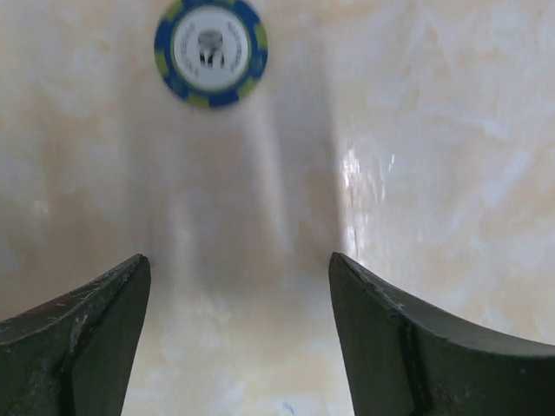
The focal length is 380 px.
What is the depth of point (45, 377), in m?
0.069
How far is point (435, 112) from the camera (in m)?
0.136
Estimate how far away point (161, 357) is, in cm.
16.3
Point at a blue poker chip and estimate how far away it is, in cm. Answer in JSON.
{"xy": [212, 36], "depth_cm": 13.1}
